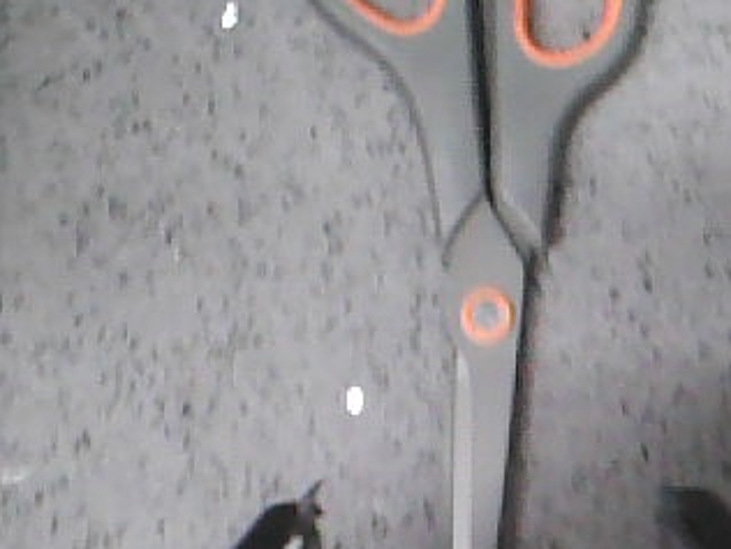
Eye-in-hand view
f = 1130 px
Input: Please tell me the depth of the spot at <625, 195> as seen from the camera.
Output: Approximately 9.6 inches.
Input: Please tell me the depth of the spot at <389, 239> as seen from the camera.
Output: Approximately 9.7 inches.
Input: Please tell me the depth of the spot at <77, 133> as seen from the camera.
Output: Approximately 10.2 inches.
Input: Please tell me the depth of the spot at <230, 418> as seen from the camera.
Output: Approximately 9.5 inches.
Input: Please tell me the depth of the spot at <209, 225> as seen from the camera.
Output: Approximately 9.9 inches.
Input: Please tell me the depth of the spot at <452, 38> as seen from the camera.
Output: Approximately 9.5 inches.
